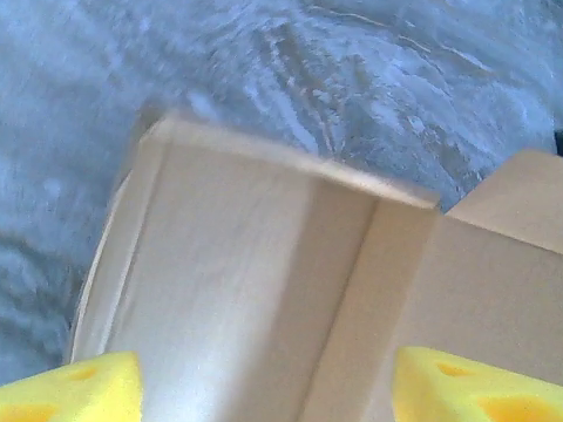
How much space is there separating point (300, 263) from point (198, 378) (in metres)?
0.105

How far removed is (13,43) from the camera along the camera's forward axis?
0.274m

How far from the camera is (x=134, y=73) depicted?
30.4 cm

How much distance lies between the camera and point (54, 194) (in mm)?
282

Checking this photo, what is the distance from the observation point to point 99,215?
0.293 metres

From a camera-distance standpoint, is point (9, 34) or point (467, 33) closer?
point (9, 34)

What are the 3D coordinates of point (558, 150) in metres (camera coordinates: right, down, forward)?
(0.279, -0.061, 0.474)

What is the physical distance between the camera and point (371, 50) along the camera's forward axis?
0.385 m

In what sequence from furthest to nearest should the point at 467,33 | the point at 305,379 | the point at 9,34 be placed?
the point at 467,33
the point at 305,379
the point at 9,34

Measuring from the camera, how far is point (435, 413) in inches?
2.93

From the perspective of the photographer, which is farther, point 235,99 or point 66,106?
point 235,99

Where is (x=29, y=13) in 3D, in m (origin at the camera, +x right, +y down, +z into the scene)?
(-0.159, -0.125, 0.278)

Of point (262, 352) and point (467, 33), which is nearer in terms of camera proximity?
point (262, 352)

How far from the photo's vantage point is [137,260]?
11.55 inches

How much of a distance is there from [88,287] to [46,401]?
23.3cm

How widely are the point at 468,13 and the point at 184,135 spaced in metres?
0.304

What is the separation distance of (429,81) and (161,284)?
0.288 m

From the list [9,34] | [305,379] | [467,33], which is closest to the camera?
[9,34]

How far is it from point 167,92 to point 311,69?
116 mm

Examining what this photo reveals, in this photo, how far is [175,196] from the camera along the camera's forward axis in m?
0.299

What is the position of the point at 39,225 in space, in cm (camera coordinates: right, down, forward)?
(-15.1, 0.9, 27.8)

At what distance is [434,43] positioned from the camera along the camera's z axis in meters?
0.414

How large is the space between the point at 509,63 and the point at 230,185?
317 mm
